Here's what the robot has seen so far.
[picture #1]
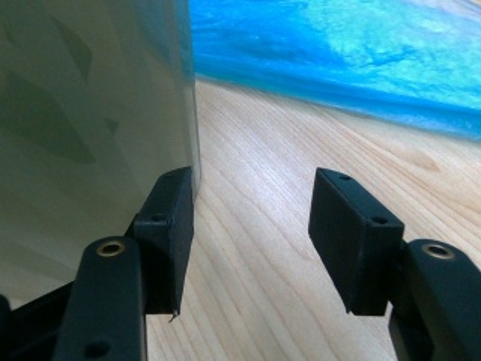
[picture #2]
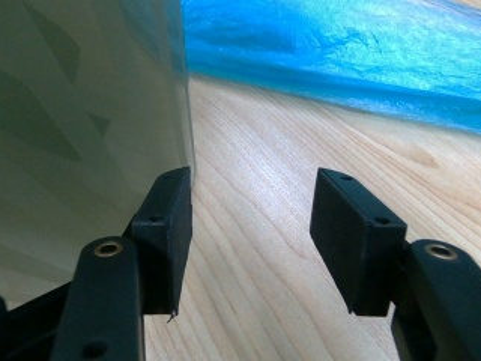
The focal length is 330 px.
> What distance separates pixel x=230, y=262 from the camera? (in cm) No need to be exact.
16
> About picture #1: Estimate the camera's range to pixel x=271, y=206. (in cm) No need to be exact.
18
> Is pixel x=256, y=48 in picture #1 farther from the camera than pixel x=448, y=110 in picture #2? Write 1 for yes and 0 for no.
1
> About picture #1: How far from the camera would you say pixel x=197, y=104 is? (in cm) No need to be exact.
23
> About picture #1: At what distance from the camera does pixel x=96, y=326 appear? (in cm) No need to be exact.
5
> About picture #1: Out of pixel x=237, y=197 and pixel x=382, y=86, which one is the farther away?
pixel x=382, y=86
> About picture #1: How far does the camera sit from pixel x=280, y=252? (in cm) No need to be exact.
17
